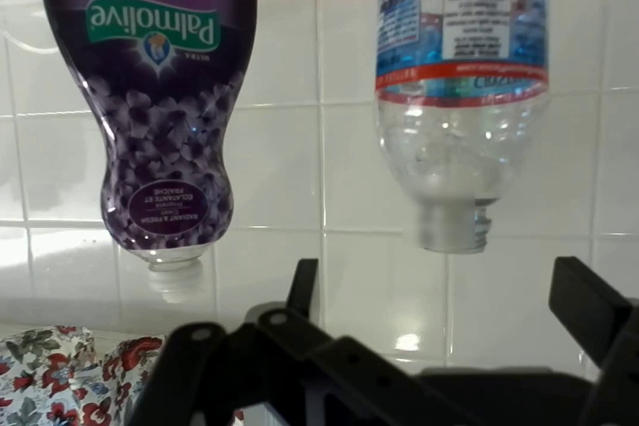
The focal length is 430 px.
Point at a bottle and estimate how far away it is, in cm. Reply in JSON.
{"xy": [461, 67], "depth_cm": 13.1}
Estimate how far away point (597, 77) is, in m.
0.31
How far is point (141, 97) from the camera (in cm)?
21.1
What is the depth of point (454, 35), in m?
0.13
